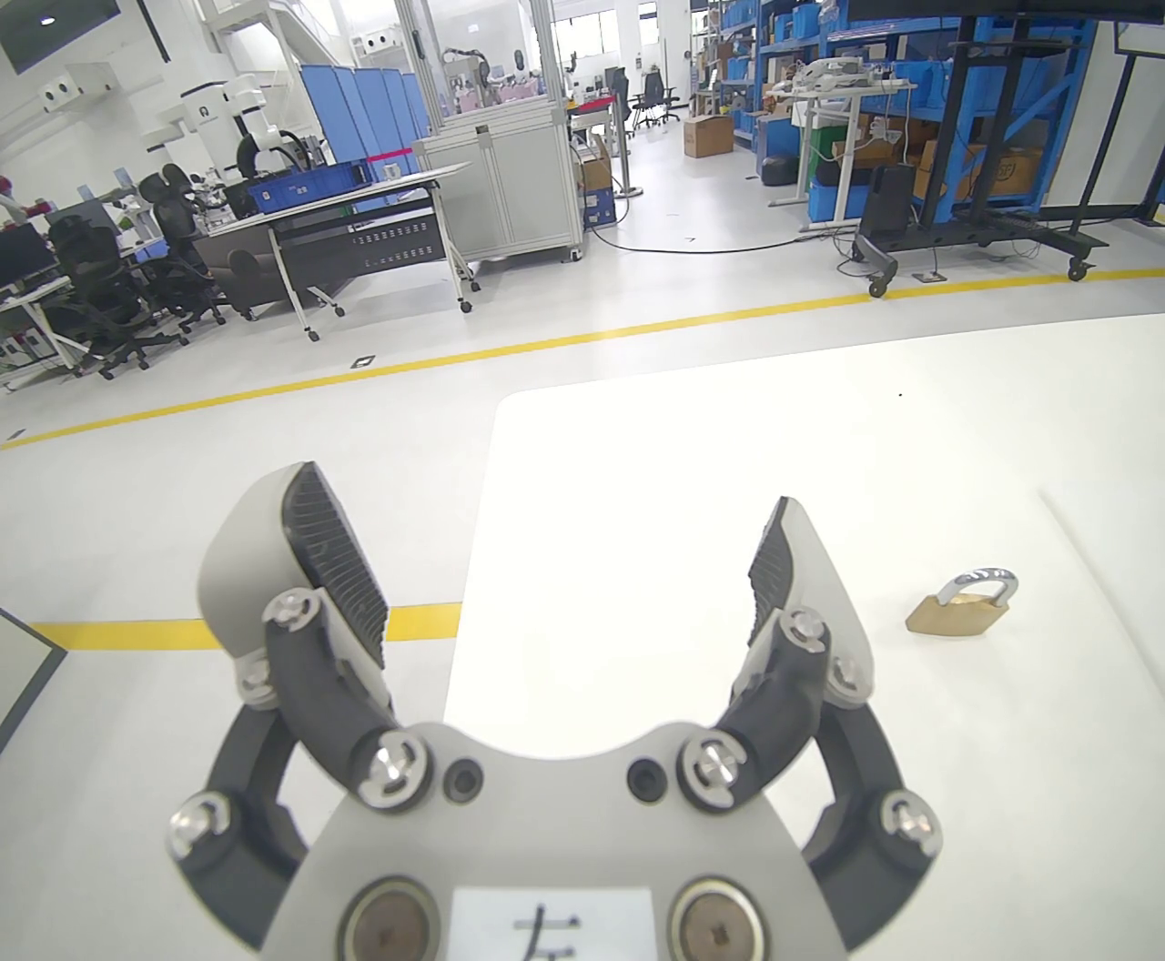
<question>Please work out how wide the brass padlock is.</question>
<answer>approximately 6.1 cm</answer>
<question>Depth to the brass padlock, please.</question>
<answer>approximately 25.5 cm</answer>
